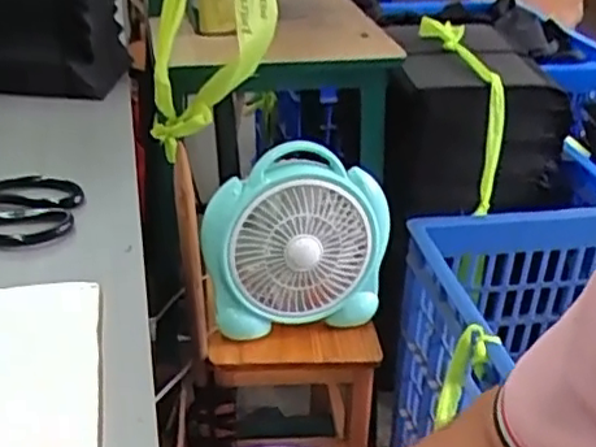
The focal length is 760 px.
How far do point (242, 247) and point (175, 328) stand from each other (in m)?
0.458

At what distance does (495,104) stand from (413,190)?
0.630 feet

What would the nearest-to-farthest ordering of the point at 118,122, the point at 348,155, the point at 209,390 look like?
the point at 118,122, the point at 209,390, the point at 348,155

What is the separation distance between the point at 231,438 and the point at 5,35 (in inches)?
23.09

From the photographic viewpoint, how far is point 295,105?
1.837 m

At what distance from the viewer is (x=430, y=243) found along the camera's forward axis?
114.9 cm

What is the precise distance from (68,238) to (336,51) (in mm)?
619

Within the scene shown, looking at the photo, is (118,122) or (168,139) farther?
(168,139)

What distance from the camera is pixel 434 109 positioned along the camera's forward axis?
120.8 cm

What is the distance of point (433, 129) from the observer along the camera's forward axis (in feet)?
3.980

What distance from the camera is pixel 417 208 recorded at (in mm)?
1244

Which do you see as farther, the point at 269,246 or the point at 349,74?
the point at 349,74

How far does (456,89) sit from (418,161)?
13.6cm

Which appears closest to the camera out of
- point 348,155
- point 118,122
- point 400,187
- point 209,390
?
point 118,122

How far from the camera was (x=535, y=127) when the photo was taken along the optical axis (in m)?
1.270

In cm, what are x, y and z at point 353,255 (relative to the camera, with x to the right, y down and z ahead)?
(7.1, 4.1, 97.7)

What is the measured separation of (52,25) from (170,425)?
50.1 cm

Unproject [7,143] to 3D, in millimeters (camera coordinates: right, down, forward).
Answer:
(-358, -98, 917)

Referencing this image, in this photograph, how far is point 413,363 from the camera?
3.937ft

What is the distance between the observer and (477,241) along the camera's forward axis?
1179 mm

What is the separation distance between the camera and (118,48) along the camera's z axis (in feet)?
3.242

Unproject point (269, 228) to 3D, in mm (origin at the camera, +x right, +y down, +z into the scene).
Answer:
(-35, 6, 939)

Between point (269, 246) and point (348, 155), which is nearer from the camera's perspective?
point (269, 246)
